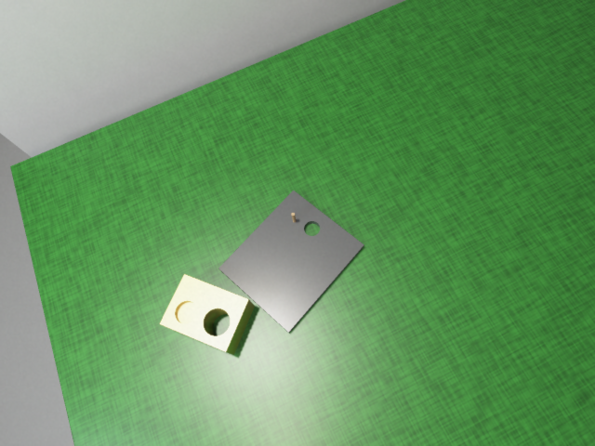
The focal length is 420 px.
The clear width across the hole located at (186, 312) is 0.034 m.
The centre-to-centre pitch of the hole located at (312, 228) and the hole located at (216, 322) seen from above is 0.212 m.
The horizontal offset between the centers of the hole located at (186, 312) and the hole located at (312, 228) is 0.237 m.
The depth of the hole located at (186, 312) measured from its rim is 0.011 m.
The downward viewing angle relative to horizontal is 68°.
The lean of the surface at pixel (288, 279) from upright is 90°.
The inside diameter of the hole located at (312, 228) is 0.027 m.
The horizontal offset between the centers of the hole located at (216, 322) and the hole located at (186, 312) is 0.049 m.
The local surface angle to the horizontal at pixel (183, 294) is 0°.
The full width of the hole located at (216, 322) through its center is 0.041 m.
